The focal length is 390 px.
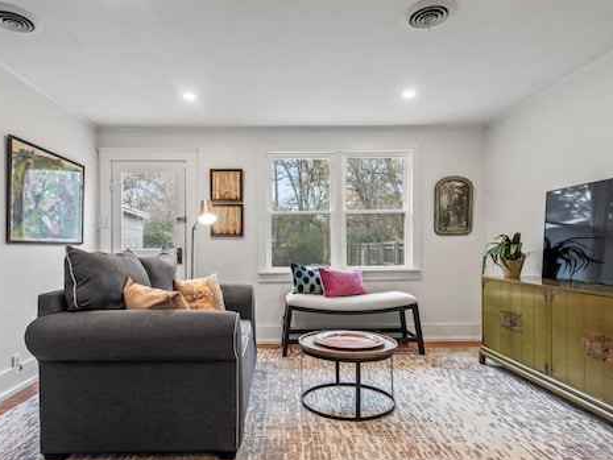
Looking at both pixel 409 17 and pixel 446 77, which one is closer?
pixel 409 17

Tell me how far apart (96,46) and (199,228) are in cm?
209

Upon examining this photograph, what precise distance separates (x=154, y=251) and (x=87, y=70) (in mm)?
1936

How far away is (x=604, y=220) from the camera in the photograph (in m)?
2.74

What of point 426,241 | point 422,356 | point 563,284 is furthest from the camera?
point 426,241

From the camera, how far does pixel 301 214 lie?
4424 millimetres

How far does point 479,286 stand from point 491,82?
7.02 feet

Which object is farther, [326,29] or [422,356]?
[422,356]

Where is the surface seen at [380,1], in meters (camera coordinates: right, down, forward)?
(0.39, -1.21, 2.19)

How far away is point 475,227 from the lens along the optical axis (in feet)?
14.6

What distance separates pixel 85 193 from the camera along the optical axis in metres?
3.81

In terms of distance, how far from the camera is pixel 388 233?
14.8ft

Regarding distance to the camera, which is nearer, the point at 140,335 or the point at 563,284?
the point at 140,335

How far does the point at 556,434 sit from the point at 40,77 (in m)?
4.16

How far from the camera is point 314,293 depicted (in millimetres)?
4034

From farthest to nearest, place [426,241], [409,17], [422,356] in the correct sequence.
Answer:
1. [426,241]
2. [422,356]
3. [409,17]

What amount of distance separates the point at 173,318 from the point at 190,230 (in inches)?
101

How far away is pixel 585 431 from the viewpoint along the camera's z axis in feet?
7.41

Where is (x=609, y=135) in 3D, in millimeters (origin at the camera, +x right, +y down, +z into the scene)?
(2103, -653, 2926)

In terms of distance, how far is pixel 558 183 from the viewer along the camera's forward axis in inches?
133

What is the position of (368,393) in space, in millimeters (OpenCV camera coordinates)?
(434, 1170, 2759)

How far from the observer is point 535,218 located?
3.61 m

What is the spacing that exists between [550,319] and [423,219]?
6.08 feet
